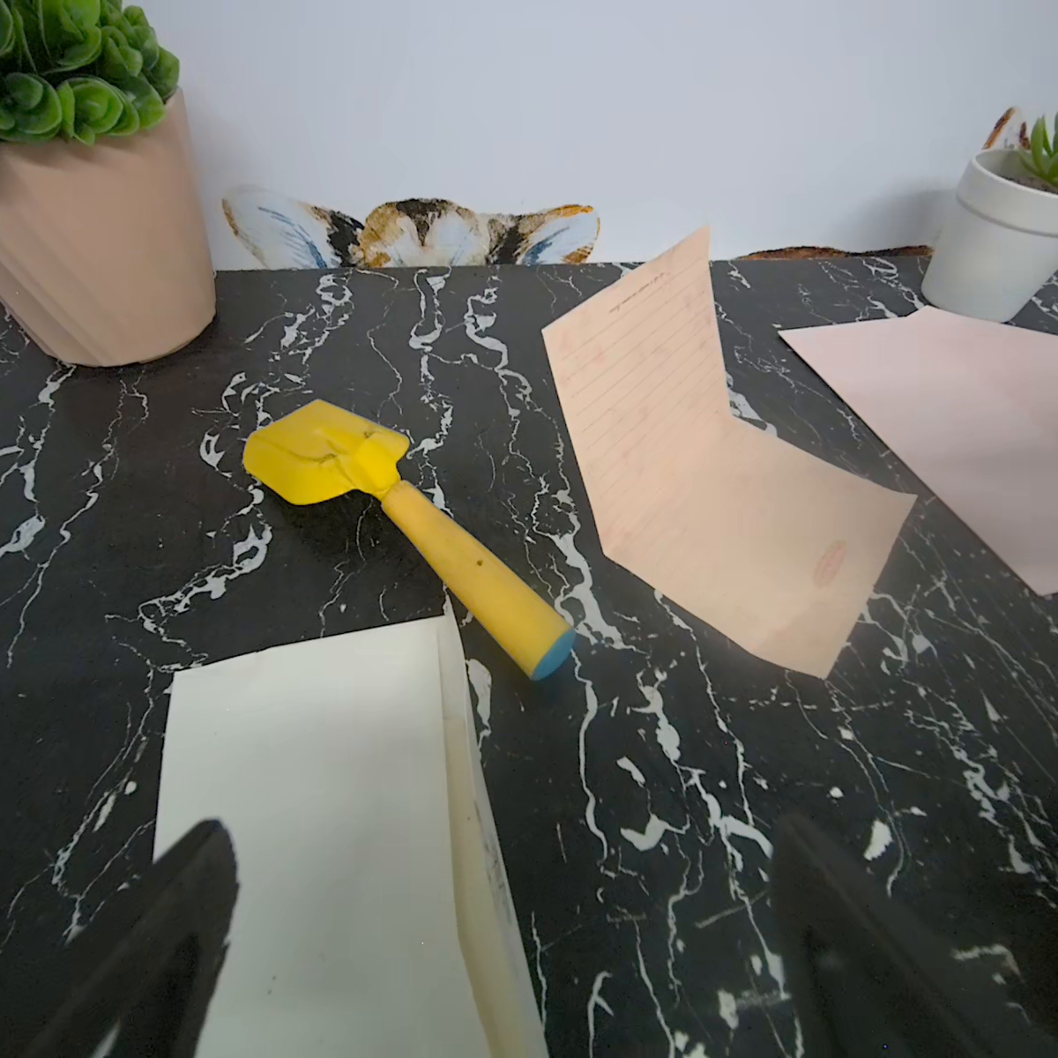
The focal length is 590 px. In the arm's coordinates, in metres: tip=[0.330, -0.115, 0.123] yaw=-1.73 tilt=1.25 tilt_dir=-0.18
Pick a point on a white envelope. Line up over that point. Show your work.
White envelope: at (316, 824)
Where the gripper would land: (478, 983)
Gap right in the image ~ -0.056 m
Gap up in the image ~ 0.041 m
Image right, in the arm's axes = (cos(yaw), sin(yaw)) = (cos(-1.73), sin(-1.73)) = (-0.159, -0.987)
Image up, in the arm's axes = (-sin(yaw), cos(yaw)) = (0.987, -0.159)
Move = gap right * image right + gap up * image up = -0.056 * (-0.159, -0.987) + 0.041 * (0.987, -0.159) = (0.049, 0.049) m
Goal = tip + move = (0.330, -0.115) + (0.049, 0.049) = (0.379, -0.066) m
Length of the move = sqrt(0.049**2 + 0.049**2) = 0.069 m
Lined up to begin with (within 0.02 m)? 0.069 >= 0.02, so no
